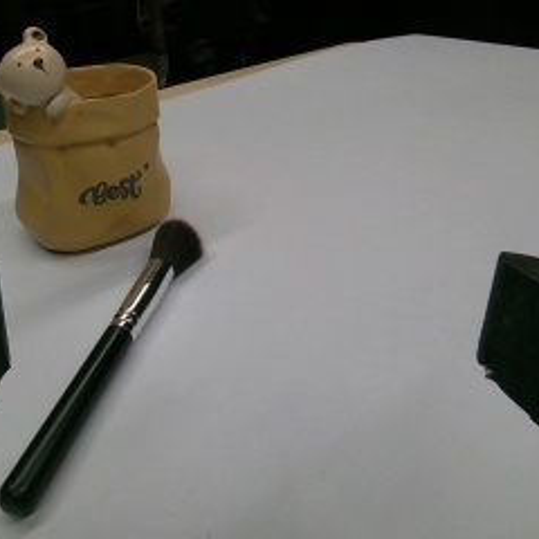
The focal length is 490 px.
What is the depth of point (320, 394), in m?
0.17
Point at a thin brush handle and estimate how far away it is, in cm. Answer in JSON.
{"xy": [32, 474], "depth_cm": 14.3}
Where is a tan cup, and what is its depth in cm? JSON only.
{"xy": [90, 169], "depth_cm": 23.1}
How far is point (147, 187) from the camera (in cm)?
25.4
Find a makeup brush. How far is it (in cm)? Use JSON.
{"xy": [174, 254], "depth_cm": 22.7}
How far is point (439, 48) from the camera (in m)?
0.57
